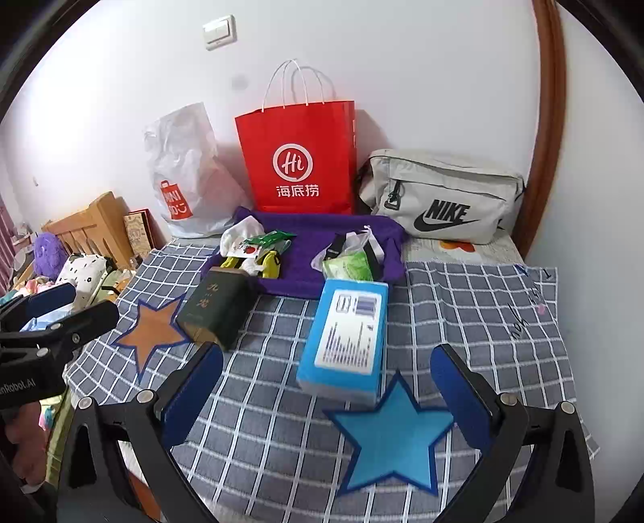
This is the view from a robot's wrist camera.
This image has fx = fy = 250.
Operator: Relative to where the purple towel at <316, 231> is, is the blue tissue pack farther from the lens or closer to it? Return JSON.
Robot: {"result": "closer"}
Operator: In terms of width, is the blue tissue pack larger than 4 cm? Return JSON.
Robot: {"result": true}
Operator: Answer down or up: on screen, which way is the blue tissue pack from the purple towel at <316, 231>? Return JSON.
Robot: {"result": "down"}
